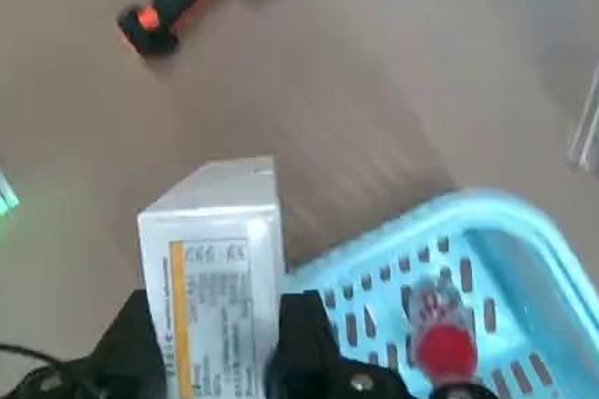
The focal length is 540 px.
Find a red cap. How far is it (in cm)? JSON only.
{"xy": [446, 332], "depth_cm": 42.6}
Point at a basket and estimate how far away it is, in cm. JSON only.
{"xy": [547, 251], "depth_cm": 34.8}
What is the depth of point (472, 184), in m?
0.523
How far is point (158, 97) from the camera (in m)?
0.584
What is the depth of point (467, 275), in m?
0.532
